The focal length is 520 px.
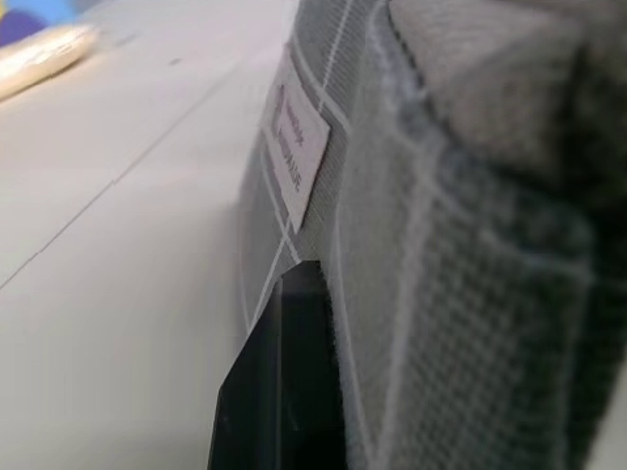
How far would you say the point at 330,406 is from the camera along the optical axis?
6.5cm

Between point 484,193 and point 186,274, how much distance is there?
0.170 m

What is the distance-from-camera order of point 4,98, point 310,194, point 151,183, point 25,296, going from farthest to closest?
point 4,98 > point 151,183 > point 25,296 > point 310,194

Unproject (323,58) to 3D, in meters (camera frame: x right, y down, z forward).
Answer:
(0.002, -0.039, 0.114)

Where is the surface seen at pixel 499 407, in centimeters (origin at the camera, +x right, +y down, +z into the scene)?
(2.0, 1.9, 5.8)

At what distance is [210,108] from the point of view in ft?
1.189

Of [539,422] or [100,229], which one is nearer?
[539,422]

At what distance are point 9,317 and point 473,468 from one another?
0.715 ft

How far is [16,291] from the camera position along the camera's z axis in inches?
9.14

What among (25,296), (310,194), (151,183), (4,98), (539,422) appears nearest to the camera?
(539,422)

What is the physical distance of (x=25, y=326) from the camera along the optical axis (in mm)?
211

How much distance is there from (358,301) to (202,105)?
0.327 m

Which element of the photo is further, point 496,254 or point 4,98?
point 4,98

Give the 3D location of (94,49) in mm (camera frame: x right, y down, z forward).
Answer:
(-248, -211, 574)

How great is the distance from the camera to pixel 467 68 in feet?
0.220

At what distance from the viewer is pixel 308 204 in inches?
4.40

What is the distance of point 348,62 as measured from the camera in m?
0.102

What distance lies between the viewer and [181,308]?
19.7 centimetres

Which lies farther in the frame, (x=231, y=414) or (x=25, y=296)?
(x=25, y=296)

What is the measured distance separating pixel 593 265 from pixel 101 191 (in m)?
0.282

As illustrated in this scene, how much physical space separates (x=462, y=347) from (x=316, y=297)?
0.076ft

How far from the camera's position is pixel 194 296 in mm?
202
